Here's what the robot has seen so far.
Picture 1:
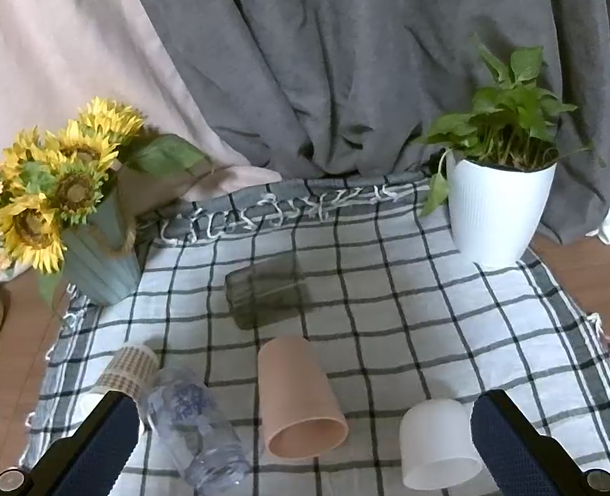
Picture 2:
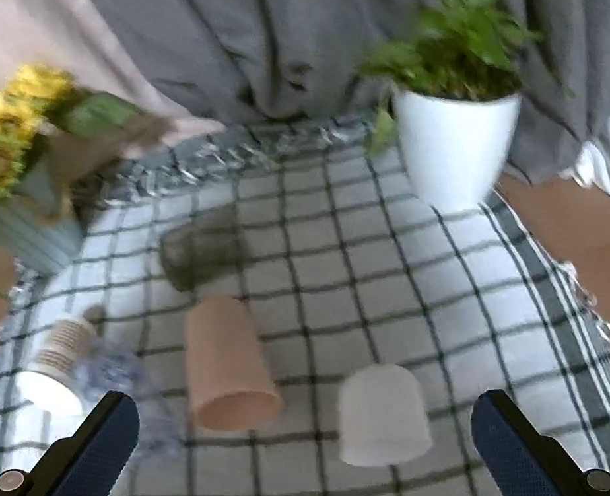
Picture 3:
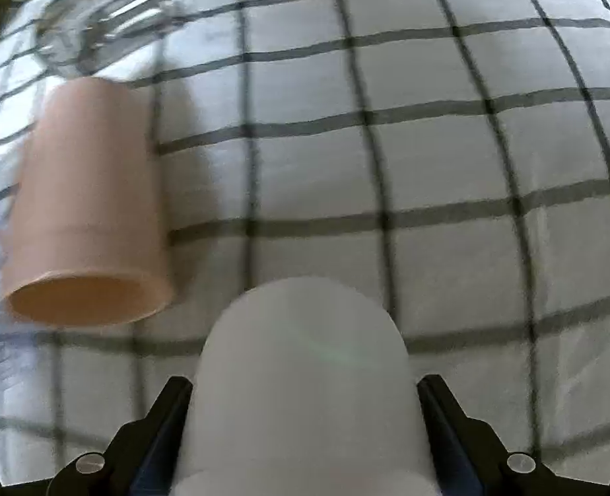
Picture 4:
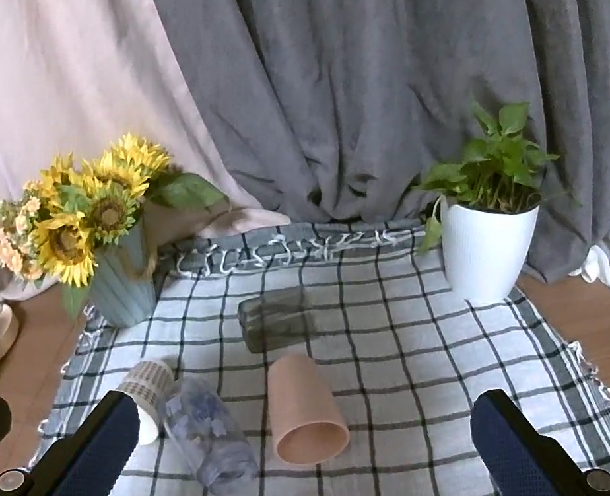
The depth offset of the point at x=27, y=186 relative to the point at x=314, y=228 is -0.270 metres.
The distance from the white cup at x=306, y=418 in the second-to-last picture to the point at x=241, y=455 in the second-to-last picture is 0.015 metres.
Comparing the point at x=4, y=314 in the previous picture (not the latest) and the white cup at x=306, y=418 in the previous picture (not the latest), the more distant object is the point at x=4, y=314 in the previous picture (not the latest).
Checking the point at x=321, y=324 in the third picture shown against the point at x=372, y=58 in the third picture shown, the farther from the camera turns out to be the point at x=372, y=58 in the third picture shown.
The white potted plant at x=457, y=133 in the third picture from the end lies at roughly 0.373 metres from the camera.
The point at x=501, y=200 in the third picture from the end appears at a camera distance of 0.457 metres.
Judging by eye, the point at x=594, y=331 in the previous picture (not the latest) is 0.136 metres from the camera.
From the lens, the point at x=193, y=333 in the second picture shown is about 0.340 metres away.
